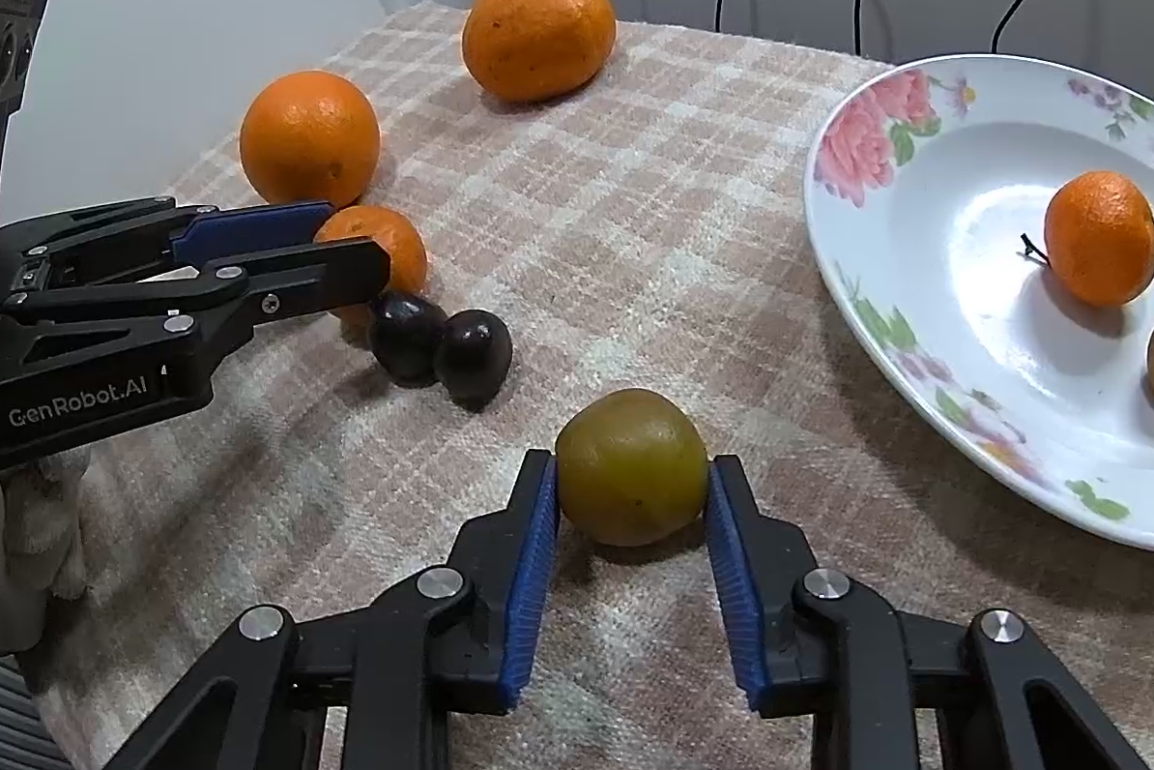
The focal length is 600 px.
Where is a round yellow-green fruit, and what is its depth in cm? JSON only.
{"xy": [633, 466], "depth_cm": 11.0}
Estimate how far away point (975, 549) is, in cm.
10.7
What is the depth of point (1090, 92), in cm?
15.5
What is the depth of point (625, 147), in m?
0.222
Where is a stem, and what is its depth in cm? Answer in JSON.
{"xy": [1034, 251], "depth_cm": 14.5}
